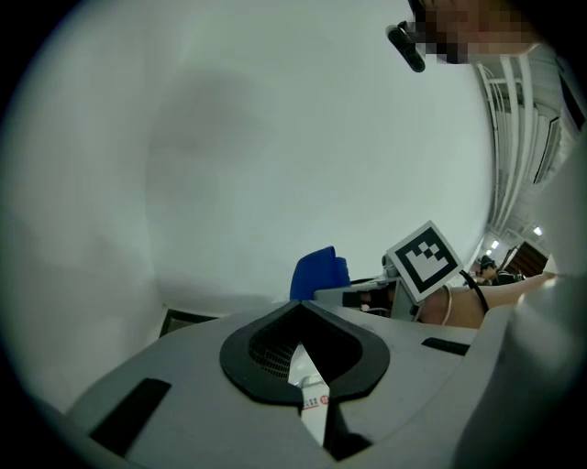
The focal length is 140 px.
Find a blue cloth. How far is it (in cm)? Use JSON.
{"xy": [318, 275], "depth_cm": 22.1}
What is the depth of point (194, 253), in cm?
39.8
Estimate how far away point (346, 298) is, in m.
0.166
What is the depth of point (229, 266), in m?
0.458
